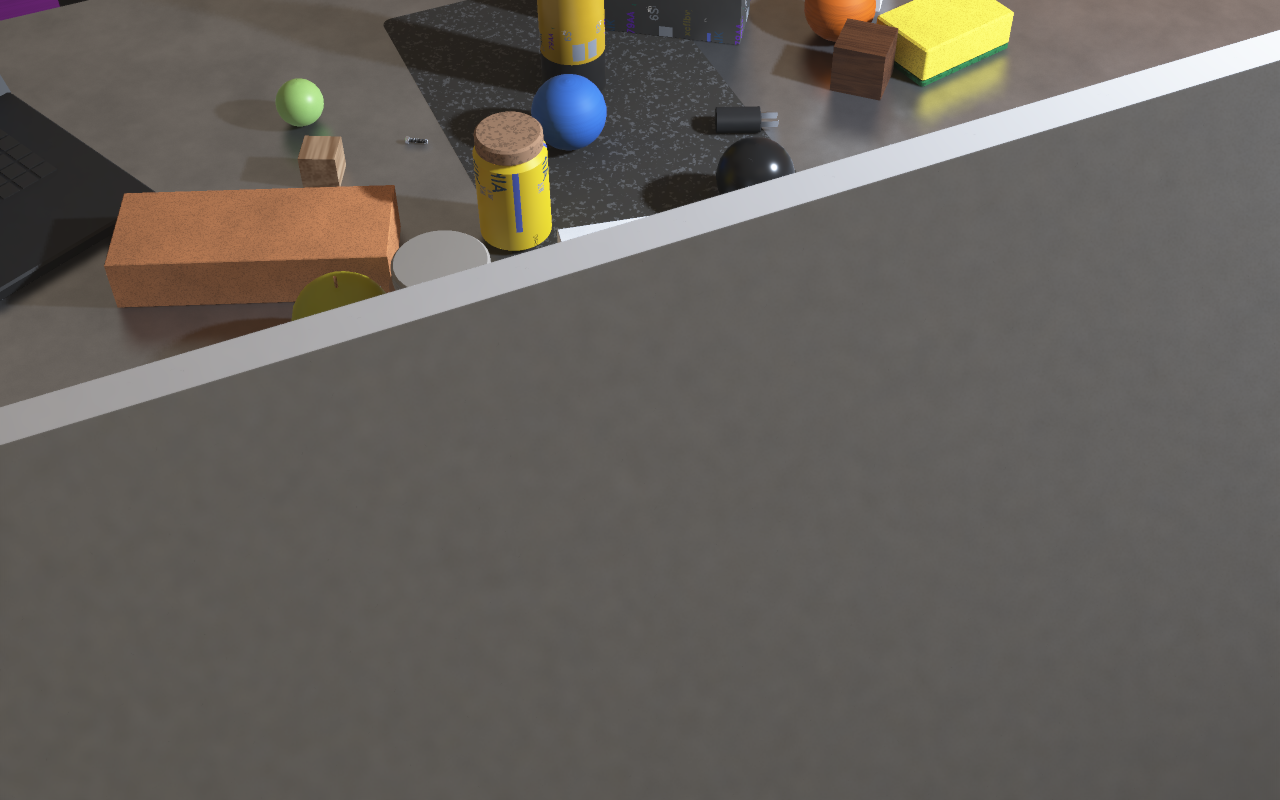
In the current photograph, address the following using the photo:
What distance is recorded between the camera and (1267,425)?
40.19 inches

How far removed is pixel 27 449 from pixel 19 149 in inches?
36.16

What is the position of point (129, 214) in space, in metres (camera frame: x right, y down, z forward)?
(-0.417, -0.152, 1.335)

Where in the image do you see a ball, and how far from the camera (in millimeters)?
[299, 102], 1459 millimeters

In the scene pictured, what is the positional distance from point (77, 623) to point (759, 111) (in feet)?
3.010

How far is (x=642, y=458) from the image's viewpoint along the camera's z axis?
78.2cm

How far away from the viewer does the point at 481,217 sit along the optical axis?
1.356 m

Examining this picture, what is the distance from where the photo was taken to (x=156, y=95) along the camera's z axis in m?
1.525

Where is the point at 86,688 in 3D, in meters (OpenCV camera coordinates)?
(-0.247, 0.129, 0.729)

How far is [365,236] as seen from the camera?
1314mm

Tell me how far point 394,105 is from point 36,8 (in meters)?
1.258

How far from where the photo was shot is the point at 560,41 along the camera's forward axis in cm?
146.7

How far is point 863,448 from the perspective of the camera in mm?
854

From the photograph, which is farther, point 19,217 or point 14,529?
point 19,217

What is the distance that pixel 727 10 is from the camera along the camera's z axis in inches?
60.87

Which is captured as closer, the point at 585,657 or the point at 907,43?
the point at 585,657

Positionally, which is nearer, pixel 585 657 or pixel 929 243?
pixel 929 243

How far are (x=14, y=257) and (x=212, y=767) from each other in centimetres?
69.3
